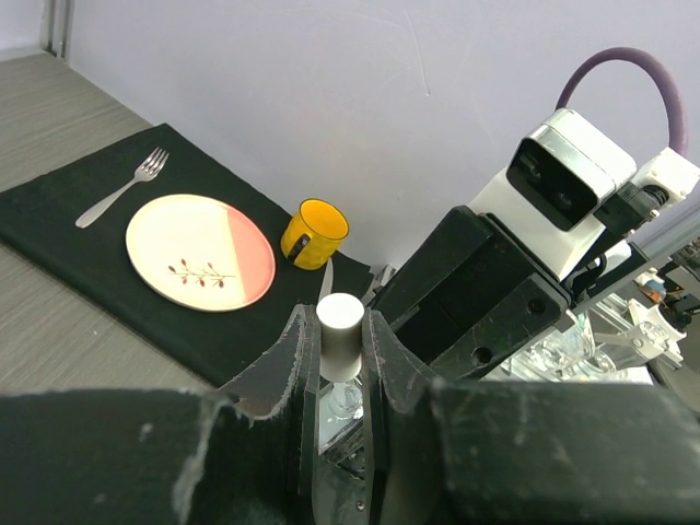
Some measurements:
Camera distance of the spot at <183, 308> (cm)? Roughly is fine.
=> Looks like 54 centimeters.
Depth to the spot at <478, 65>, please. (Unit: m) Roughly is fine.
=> Roughly 0.60 meters.
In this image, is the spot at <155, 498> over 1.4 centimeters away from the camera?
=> yes
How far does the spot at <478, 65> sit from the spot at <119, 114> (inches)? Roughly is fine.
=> They're about 23 inches apart.
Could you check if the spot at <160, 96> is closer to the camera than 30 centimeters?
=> no
